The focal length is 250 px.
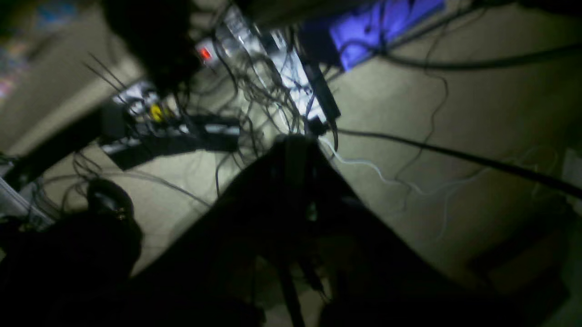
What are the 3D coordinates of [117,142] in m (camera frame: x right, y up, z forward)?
(-0.422, 0.055, 0.581)

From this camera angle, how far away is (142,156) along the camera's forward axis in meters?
0.608

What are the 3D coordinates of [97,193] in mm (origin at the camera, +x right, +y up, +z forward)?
(-485, -66, 599)

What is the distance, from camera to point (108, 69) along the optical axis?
0.533 m

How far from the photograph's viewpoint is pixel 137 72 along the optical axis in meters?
0.547

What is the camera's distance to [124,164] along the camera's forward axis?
607 millimetres

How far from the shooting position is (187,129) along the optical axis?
2.020ft

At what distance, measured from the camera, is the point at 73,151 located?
0.568 metres

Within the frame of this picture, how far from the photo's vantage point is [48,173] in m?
0.574

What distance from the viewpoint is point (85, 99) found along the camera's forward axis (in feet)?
1.784

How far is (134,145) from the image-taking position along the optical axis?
59.3cm

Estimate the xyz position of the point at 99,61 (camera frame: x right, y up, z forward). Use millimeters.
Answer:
(-421, 224, 523)

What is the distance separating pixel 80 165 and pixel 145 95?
0.240 meters
